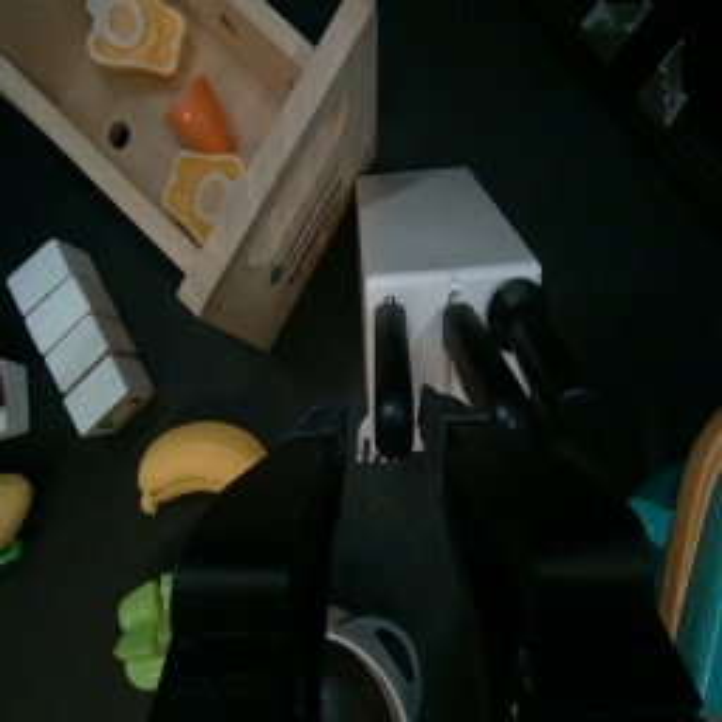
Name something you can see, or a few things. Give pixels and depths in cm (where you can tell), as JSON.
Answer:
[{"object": "crate", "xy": [243, 128], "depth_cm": 30.6}, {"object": "cleaver handle", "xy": [390, 362], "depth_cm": 14.5}, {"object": "white block", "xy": [424, 241]}]

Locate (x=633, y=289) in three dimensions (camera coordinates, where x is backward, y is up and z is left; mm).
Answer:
(-305, 36, -188)

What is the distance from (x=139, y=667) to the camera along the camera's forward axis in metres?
0.268

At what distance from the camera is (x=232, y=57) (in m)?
0.307

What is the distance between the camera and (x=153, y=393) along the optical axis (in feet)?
1.012

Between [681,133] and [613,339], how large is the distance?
109mm

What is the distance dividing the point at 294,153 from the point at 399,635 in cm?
20.8

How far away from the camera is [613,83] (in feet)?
0.971

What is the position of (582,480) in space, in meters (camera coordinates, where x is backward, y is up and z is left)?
(-0.085, -0.018, -0.042)

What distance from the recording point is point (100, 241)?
31.5 centimetres

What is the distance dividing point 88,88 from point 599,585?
369 millimetres

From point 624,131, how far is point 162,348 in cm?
34.6

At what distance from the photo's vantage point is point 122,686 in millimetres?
298

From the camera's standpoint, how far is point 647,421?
11.84 inches

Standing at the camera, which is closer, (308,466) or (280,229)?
(308,466)

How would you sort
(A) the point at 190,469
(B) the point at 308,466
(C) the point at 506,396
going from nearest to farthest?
(B) the point at 308,466, (C) the point at 506,396, (A) the point at 190,469

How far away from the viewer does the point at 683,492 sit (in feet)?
0.612

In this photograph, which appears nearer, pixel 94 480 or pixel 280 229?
pixel 280 229
